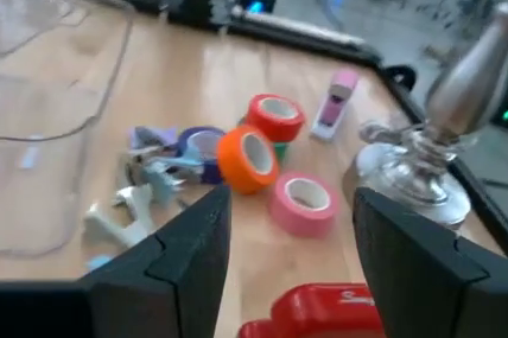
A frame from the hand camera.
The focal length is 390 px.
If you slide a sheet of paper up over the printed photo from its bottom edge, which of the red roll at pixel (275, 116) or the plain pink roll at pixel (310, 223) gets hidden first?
the plain pink roll

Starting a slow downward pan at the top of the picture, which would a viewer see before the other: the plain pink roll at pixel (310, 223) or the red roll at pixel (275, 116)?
the red roll

